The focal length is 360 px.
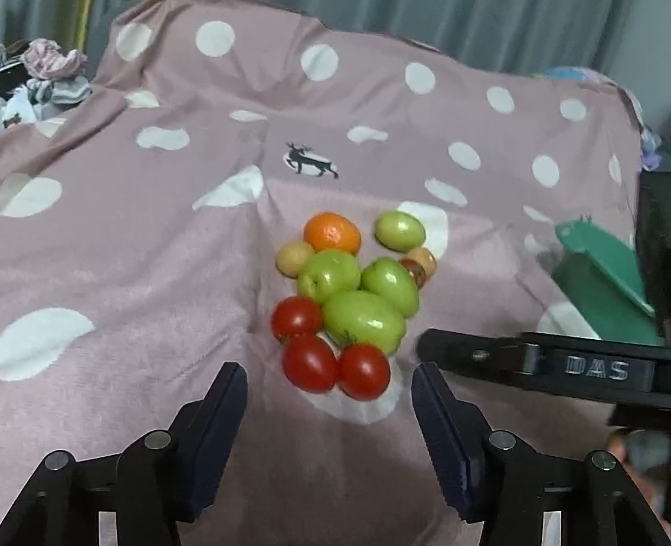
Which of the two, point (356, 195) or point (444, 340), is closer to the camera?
point (444, 340)

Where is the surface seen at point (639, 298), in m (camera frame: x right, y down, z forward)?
(0.248, 0.020, 0.219)

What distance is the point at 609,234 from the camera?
0.361m

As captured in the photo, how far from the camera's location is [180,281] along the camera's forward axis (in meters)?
0.203

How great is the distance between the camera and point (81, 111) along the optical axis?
346 millimetres

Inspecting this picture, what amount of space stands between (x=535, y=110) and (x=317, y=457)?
2.692 ft

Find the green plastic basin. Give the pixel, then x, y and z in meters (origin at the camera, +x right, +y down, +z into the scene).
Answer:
[602, 273], at (0.229, 0.000, 0.251)

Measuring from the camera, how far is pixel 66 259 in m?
0.197

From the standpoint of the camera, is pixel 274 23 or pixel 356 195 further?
pixel 274 23

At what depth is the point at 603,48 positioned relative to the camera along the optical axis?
101.8 cm

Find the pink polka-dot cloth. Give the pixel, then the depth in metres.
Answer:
(98,256), 0.211 metres

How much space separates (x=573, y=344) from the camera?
0.312ft

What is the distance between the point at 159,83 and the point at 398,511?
2.087 feet

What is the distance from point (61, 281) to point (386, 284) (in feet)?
0.701

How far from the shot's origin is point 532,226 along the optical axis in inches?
19.77

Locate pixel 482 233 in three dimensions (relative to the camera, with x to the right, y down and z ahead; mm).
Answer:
(155, -42, 361)

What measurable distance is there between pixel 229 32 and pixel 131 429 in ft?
2.016

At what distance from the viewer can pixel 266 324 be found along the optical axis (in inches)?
8.06
